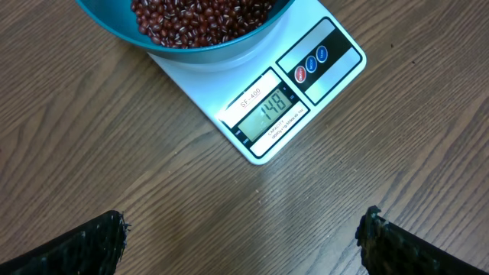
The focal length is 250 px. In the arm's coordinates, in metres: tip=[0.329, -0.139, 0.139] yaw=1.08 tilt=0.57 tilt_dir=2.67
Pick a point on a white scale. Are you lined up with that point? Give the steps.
White scale: at (260, 92)
Spot straight below the gripper: (245, 190)
Error right in the image ≈ 0.013 m
Error up in the image ≈ 0.090 m
Image right, in the arm's axes = (cos(yaw), sin(yaw)) = (cos(1.08), sin(1.08)) = (0.471, 0.882)
Image up, in the arm's axes = (-sin(yaw), cos(yaw)) = (-0.882, 0.471)
Move = error right * image right + error up * image up = 0.013 * (0.471, 0.882) + 0.090 * (-0.882, 0.471) = (-0.073, 0.054) m
New position = tip + move = (0.329, -0.139) + (-0.073, 0.054) = (0.256, -0.085) m
Length of the move = sqrt((-0.073)^2 + 0.054^2) = 0.091 m
Lined up (within 0.02 m)? 0.091 >= 0.02, so no
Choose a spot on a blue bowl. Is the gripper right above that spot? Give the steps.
Blue bowl: at (111, 12)
Spot straight below the gripper: (245, 190)
Error right in the image ≈ -0.100 m
Error up in the image ≈ 0.135 m
Image right, in the arm's axes = (cos(yaw), sin(yaw)) = (cos(1.08), sin(1.08)) = (0.471, 0.882)
Image up, in the arm's axes = (-sin(yaw), cos(yaw)) = (-0.882, 0.471)
Move = error right * image right + error up * image up = -0.100 * (0.471, 0.882) + 0.135 * (-0.882, 0.471) = (-0.166, -0.025) m
New position = tip + move = (0.329, -0.139) + (-0.166, -0.025) = (0.163, -0.164) m
Length of the move = sqrt((-0.166)^2 + (-0.025)^2) = 0.168 m
Lined up (within 0.02 m)? 0.168 >= 0.02, so no
